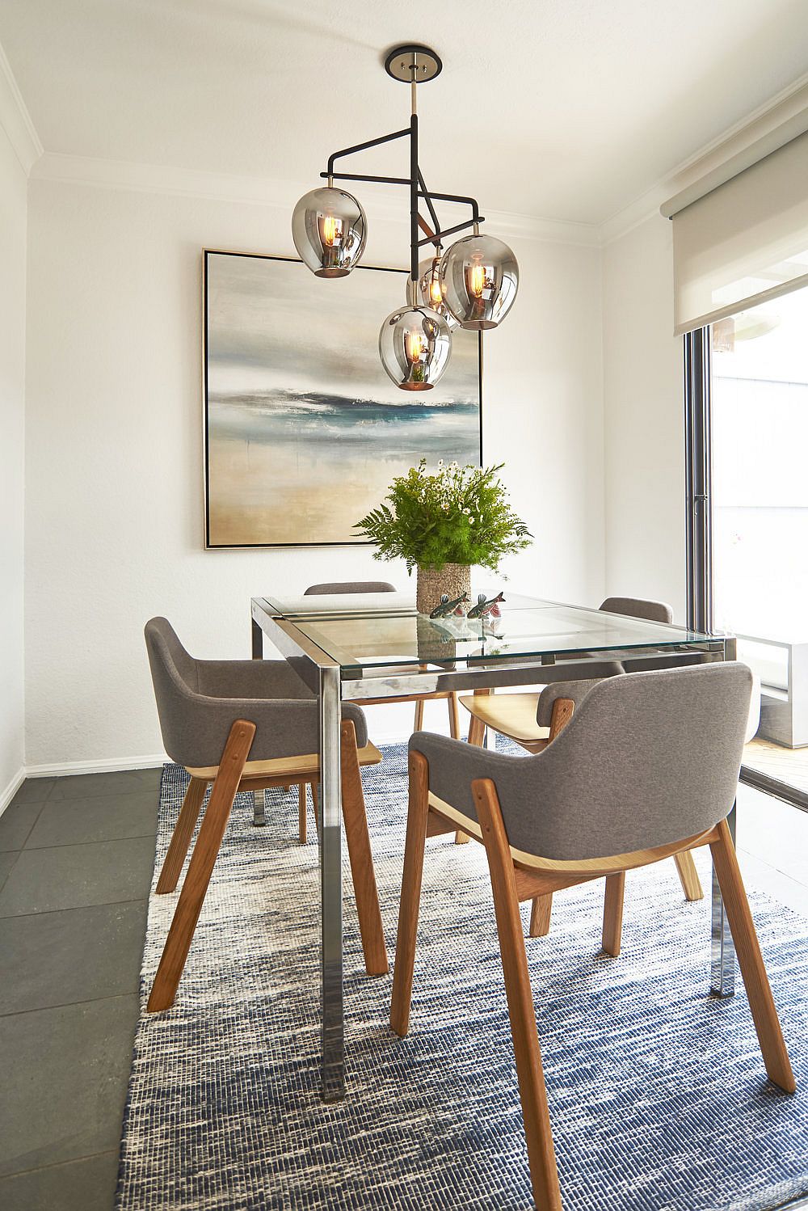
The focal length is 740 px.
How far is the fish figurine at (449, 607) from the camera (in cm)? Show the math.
Endpoints: (430, 618), (466, 593)
Actual size: about 12.0 cm
Size in pixels = sqrt((466 - 430)^2 + (618 - 593)^2) = 44 px
Depth = focal length * actual size / size in pixels = 740 * 12.0 / 44 = 201.8 cm
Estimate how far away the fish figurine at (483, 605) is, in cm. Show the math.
Endpoints: (467, 614), (500, 611)
Actual size: about 8.9 cm
Size in pixels = sqrt((500 - 467)^2 + (614 - 611)^2) = 33 px
Depth = focal length * actual size / size in pixels = 740 * 8.9 / 33 = 199.6 cm
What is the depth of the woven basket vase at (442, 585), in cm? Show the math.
Endpoints: (416, 589), (471, 589)
Actual size: about 15.4 cm
Size in pixels = 471 - 416 = 55 px
Depth = focal length * actual size / size in pixels = 740 * 15.4 / 55 = 207.2 cm
